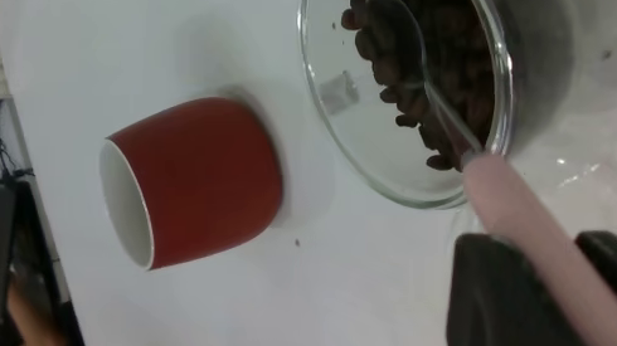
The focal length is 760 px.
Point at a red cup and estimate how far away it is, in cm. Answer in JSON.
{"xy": [193, 188], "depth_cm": 41.8}
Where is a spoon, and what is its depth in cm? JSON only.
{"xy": [598, 320], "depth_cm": 10.3}
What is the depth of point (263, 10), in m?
0.42
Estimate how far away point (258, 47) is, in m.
0.43
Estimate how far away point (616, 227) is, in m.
0.26
